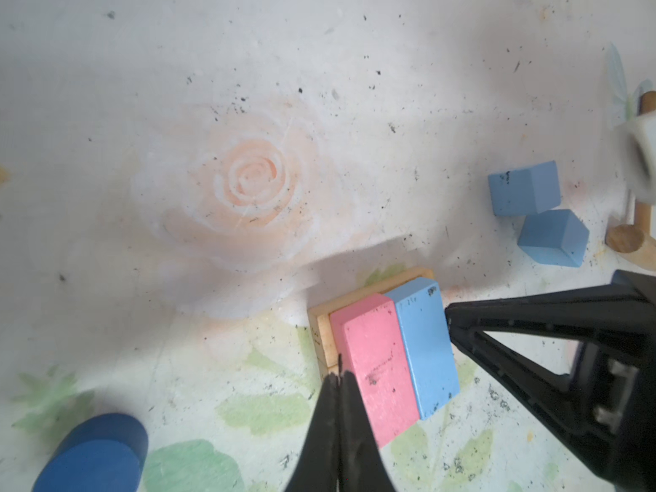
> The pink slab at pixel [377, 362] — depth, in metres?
0.131 m
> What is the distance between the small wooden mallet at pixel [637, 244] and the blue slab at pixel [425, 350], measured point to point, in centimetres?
26.0 cm
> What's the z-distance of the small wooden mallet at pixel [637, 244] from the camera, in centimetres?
25.9 cm
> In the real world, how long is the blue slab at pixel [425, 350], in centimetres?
6.3 cm
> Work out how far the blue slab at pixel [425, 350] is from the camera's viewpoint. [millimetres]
144 mm
